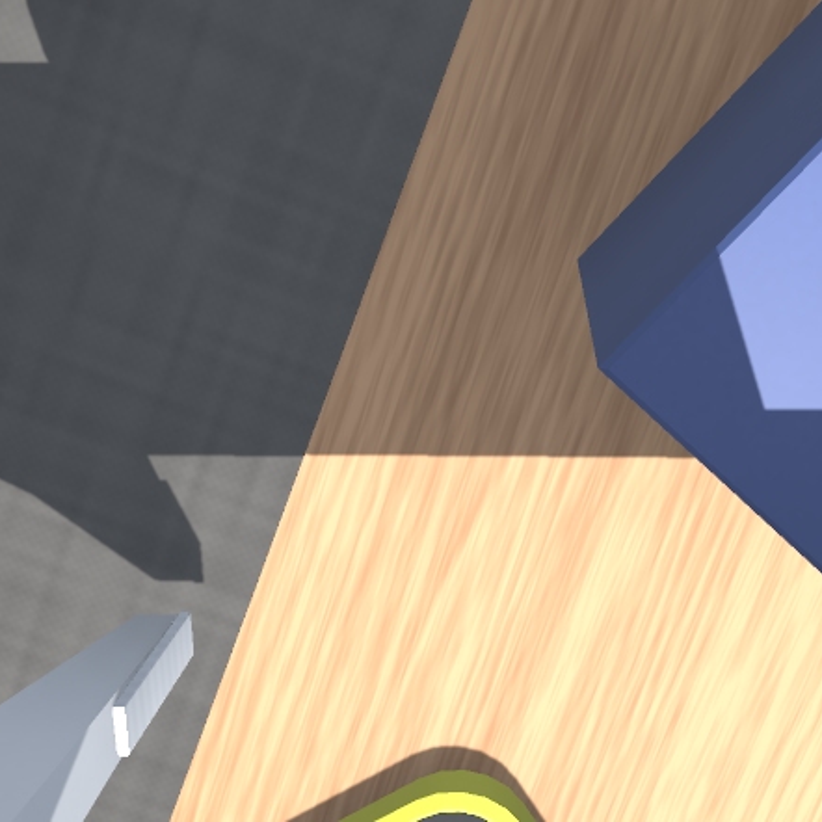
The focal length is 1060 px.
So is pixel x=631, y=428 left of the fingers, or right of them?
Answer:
right
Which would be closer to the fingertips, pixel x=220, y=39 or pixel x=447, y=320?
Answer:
pixel x=447, y=320
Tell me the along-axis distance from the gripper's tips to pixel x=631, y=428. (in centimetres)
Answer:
1.2
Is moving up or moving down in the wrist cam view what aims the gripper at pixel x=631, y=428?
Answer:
up
